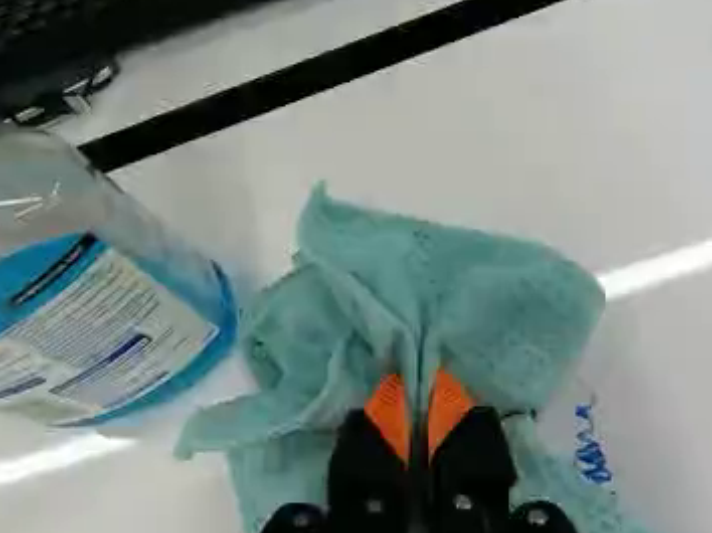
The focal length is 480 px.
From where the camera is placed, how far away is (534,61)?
0.955ft

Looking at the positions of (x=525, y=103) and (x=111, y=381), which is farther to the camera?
(x=525, y=103)

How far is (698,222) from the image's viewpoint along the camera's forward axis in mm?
217

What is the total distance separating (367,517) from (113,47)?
389 millimetres

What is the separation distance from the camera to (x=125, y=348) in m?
0.206

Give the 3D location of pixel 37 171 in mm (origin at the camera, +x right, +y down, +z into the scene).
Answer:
(-100, -29, 168)

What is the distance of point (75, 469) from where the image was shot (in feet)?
0.812

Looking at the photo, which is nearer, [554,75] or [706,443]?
[706,443]

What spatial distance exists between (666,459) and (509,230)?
0.128 m

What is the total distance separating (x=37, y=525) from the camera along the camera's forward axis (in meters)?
0.239

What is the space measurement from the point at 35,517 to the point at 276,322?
168 millimetres

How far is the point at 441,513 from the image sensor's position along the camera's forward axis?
119 mm

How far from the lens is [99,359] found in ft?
0.663

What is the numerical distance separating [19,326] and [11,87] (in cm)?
29.3

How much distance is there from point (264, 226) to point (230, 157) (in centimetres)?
6.1

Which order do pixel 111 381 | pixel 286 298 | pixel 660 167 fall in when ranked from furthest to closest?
pixel 660 167 > pixel 111 381 > pixel 286 298

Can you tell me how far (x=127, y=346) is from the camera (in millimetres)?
206

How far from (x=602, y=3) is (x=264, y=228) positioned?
251 millimetres

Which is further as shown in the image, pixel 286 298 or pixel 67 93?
pixel 67 93

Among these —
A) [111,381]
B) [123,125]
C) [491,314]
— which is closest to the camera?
[491,314]

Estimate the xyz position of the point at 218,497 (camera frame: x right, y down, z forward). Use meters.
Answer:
(-0.063, 0.107, 0.220)

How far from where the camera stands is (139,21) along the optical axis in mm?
372

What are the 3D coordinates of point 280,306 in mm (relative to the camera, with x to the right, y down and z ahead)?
(-29, 16, 192)
